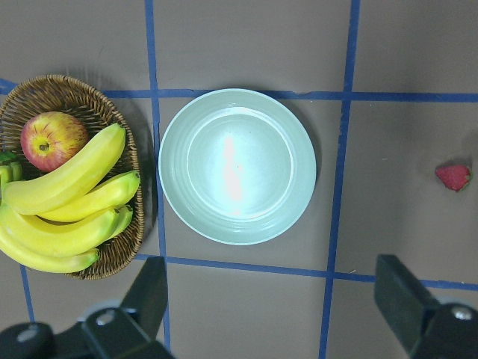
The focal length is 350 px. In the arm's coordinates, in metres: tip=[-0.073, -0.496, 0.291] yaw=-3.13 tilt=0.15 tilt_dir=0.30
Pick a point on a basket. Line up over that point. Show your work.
Basket: pixel (47, 93)
Where the gripper would land: (292, 153)
Error right in the picture ≈ -0.310 m
Error up in the picture ≈ 0.077 m
Picture right, in the arm's axes = (cos(yaw), sin(yaw)) = (cos(-3.13), sin(-3.13)) = (-1.000, -0.012)
Picture up, in the arm's axes = (-sin(yaw), cos(yaw)) = (0.012, -1.000)
Move = error right × picture right + error up × picture up = -0.310 × (-1.000, -0.012) + 0.077 × (0.012, -1.000) = (0.311, -0.073) m
Target = tip + move = (-0.073, -0.496) + (0.311, -0.073) = (0.238, -0.569) m
Distance to move = √(0.311² + (-0.073)²) = 0.319 m
Lined up before the move (within 0.02 m)? 0.319 ≥ 0.02, so no
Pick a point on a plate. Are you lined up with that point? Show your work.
Plate: pixel (237, 167)
Where the gripper would land: (292, 153)
Error right in the picture ≈ -0.068 m
Error up in the picture ≈ -0.020 m
Picture right, in the arm's axes = (cos(yaw), sin(yaw)) = (cos(-3.13), sin(-3.13)) = (-1.000, -0.012)
Picture up, in the arm's axes = (-sin(yaw), cos(yaw)) = (0.012, -1.000)
Move = error right × picture right + error up × picture up = -0.068 × (-1.000, -0.012) + (-0.020) × (0.012, -1.000) = (0.068, 0.021) m
Target = tip + move = (-0.073, -0.496) + (0.068, 0.021) = (-0.005, -0.475) m
Distance to move = √(0.068² + 0.021²) = 0.071 m
Lined up (within 0.02 m)? 0.071 ≥ 0.02, so no
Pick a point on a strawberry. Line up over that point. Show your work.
Strawberry: pixel (455, 176)
Where the gripper would land: (292, 153)
Error right in the picture ≈ 0.183 m
Error up in the picture ≈ -0.020 m
Picture right, in the arm's axes = (cos(yaw), sin(yaw)) = (cos(-3.13), sin(-3.13)) = (-1.000, -0.012)
Picture up, in the arm's axes = (-sin(yaw), cos(yaw)) = (0.012, -1.000)
Move = error right × picture right + error up × picture up = 0.183 × (-1.000, -0.012) + (-0.020) × (0.012, -1.000) = (-0.183, 0.018) m
Target = tip + move = (-0.073, -0.496) + (-0.183, 0.018) = (-0.256, -0.478) m
Distance to move = √((-0.183)² + 0.018²) = 0.184 m
Lined up before the move (within 0.02 m)? 0.184 ≥ 0.02, so no
